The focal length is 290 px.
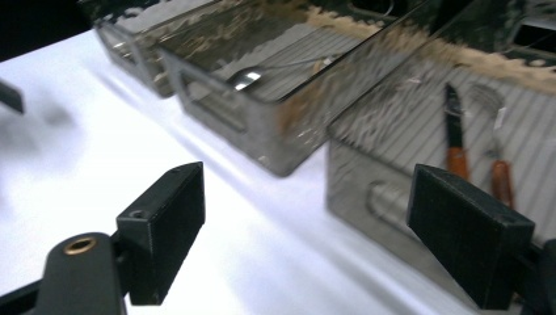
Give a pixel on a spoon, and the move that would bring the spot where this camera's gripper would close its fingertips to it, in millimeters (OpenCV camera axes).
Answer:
(245, 79), offset (-45, -95, 210)

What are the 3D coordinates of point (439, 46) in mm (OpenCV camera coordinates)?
(140, -96, 245)

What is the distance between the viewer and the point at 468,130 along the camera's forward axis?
0.823 feet

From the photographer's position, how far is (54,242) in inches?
8.35

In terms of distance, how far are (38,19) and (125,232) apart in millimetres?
625

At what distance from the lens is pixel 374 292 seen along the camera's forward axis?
16.9 cm

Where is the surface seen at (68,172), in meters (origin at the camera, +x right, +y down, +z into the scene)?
(-0.193, 0.014, 0.261)

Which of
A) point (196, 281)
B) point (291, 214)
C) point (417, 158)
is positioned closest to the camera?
point (196, 281)

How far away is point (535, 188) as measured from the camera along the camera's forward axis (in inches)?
8.13

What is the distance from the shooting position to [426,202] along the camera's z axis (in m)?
0.088

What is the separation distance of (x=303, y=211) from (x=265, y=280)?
5.5 cm

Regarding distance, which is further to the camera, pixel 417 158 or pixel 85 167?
pixel 85 167

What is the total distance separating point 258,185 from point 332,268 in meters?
0.085

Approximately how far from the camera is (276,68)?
0.345 m

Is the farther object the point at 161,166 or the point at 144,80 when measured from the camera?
the point at 144,80

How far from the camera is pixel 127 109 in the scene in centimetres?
32.0

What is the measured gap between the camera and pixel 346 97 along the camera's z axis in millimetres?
245

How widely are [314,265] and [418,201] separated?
109mm
